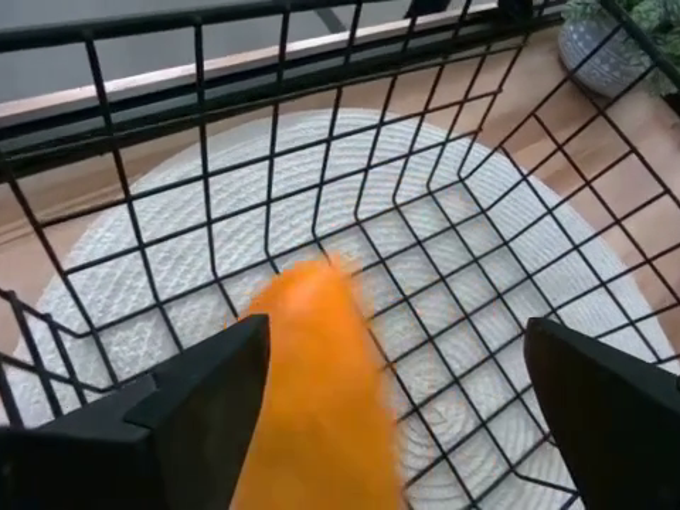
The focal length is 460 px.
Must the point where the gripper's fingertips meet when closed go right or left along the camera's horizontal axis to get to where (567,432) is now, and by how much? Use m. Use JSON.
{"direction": "right", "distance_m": 0.028}

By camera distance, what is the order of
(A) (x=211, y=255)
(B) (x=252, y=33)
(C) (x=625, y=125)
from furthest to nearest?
(C) (x=625, y=125) → (B) (x=252, y=33) → (A) (x=211, y=255)

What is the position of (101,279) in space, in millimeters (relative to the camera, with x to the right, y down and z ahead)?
(-107, 11, 212)

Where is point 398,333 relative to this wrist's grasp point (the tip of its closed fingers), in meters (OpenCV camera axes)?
(0.015, 0.021, 0.131)

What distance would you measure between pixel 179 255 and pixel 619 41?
13.90 inches

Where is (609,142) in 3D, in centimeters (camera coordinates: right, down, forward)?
(23.0, -9.6, 37.7)

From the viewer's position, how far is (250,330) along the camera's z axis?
95 millimetres

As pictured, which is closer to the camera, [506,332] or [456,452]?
[456,452]

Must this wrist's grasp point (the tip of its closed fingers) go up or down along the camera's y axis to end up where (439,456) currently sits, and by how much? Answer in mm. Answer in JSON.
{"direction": "down", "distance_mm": 77}

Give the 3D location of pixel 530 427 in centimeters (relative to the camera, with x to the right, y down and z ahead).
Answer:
(10.2, 9.2, 23.7)

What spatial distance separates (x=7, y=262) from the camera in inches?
8.09

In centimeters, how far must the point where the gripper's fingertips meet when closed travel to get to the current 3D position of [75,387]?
12.8

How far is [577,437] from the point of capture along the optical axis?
0.083 meters

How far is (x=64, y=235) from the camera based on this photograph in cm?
21.7

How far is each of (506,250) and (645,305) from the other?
11.2 centimetres

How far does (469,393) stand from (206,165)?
17.0 centimetres

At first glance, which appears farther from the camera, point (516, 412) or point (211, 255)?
point (516, 412)

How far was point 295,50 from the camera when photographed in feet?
0.983

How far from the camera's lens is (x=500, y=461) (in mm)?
224

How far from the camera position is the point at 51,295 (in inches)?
8.01

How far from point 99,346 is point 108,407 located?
15.2cm

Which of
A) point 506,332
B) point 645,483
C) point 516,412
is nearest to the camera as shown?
point 645,483

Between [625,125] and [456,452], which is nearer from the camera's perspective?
[456,452]

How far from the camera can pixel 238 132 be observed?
26.9 centimetres

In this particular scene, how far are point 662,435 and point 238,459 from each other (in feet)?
0.233

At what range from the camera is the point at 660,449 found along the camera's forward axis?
2.48 inches

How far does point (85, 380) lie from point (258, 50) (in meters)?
0.211
